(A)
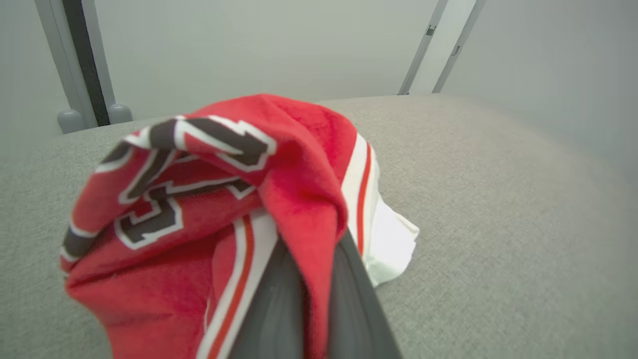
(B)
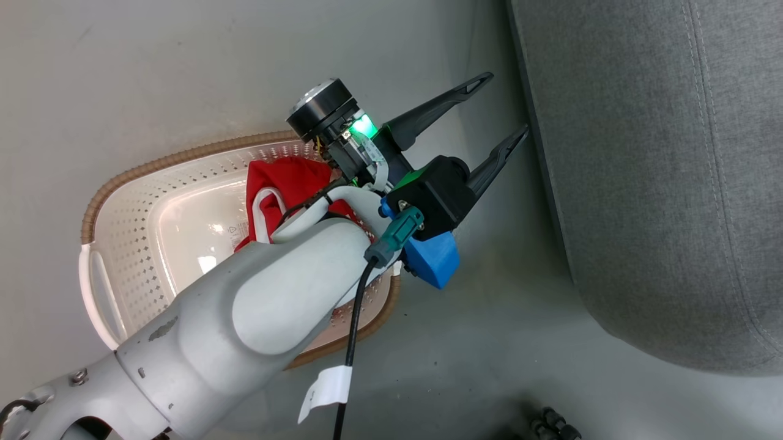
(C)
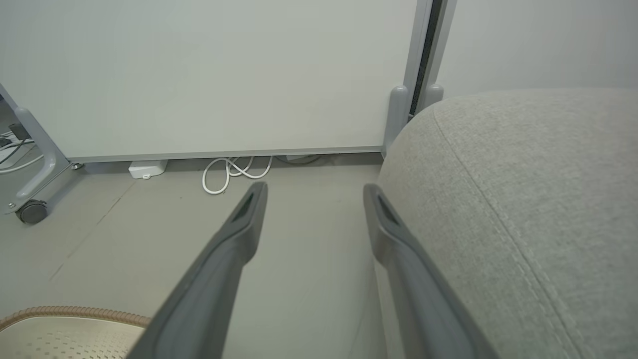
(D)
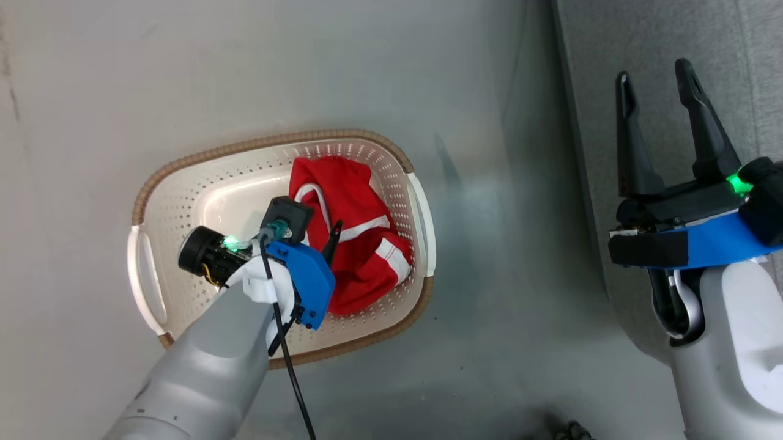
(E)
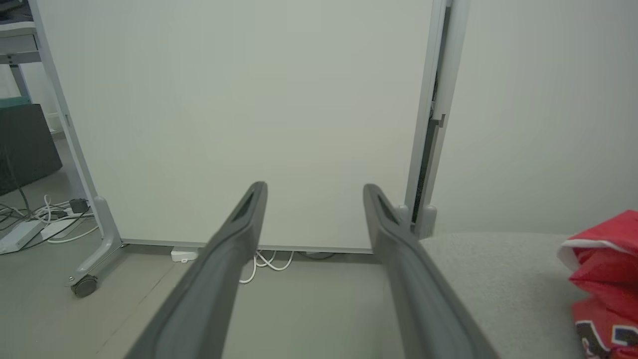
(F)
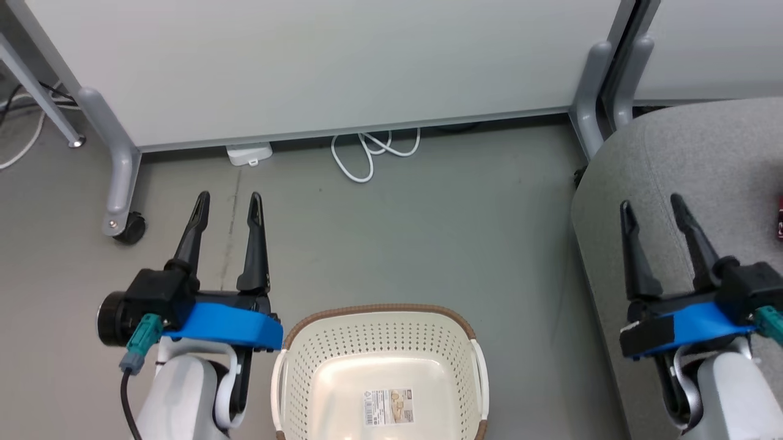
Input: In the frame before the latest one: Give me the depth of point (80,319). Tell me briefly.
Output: About 62.6 cm from the camera.
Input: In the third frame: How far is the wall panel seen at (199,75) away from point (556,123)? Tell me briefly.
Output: 60.1 cm or so.
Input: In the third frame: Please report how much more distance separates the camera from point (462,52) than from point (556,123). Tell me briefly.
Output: The gap is 31.7 cm.
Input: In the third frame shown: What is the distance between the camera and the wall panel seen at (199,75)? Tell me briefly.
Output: 53.5 cm from the camera.
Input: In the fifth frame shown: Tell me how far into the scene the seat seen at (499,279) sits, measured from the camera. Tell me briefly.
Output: Roughly 30.3 cm from the viewpoint.
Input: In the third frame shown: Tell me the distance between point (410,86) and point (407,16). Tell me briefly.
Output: Somewhere around 14.4 cm.
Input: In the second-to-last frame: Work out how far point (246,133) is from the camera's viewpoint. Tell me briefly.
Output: Around 65.3 cm.
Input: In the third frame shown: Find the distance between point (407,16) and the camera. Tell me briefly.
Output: 46.1 cm.
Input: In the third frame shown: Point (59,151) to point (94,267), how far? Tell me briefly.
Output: Just about 41.7 cm.
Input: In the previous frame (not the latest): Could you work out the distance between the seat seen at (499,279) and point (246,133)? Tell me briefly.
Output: ~60.2 cm
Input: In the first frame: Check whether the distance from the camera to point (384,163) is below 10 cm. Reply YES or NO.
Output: NO
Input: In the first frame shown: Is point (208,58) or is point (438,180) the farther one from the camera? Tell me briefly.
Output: Point (208,58) is further away.
